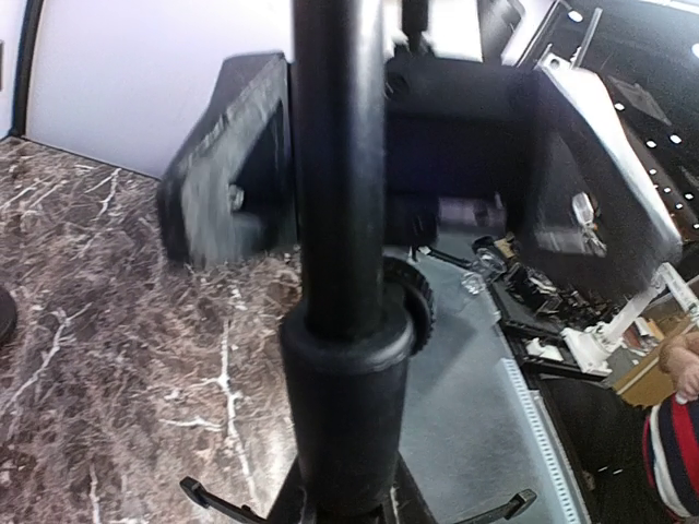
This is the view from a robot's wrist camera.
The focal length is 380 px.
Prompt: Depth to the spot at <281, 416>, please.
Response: 438mm

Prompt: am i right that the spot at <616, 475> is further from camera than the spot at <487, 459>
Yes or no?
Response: Yes

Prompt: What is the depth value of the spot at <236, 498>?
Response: 331mm

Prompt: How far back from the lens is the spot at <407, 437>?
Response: 491mm

